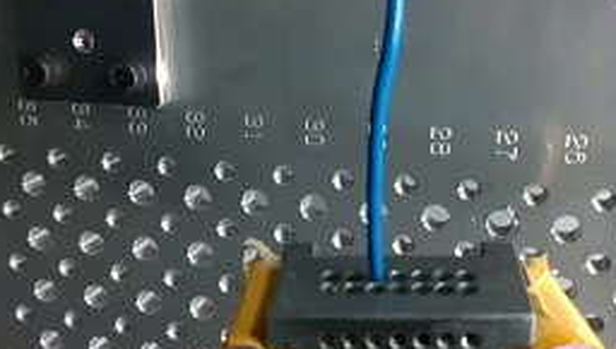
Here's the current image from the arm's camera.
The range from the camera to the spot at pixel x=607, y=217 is 20.8 centimeters.
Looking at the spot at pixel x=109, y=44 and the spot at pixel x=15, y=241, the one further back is the spot at pixel x=15, y=241.
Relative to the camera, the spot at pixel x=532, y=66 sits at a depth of 20.4 centimeters.
